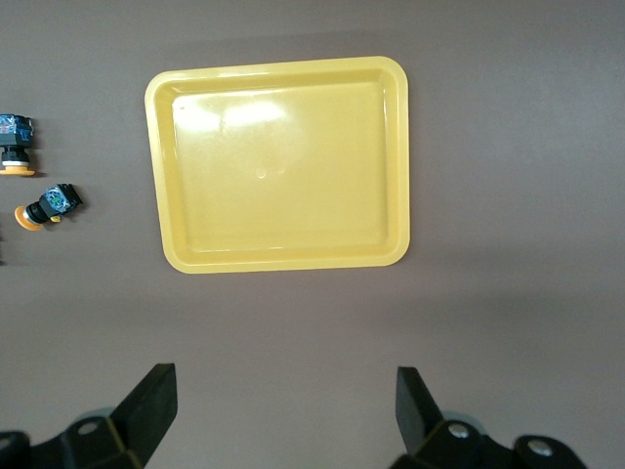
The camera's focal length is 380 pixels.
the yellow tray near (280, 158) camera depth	51.6cm
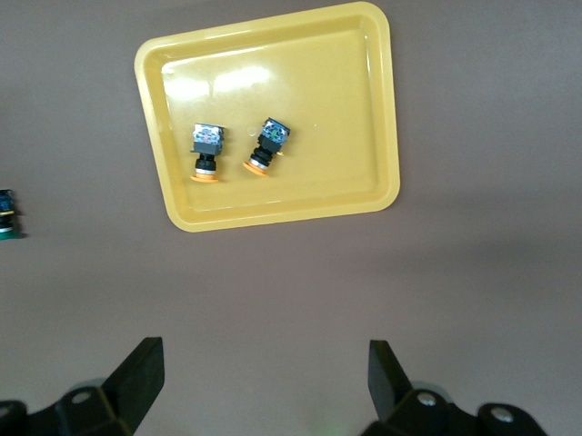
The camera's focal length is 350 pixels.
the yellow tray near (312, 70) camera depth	47.7cm
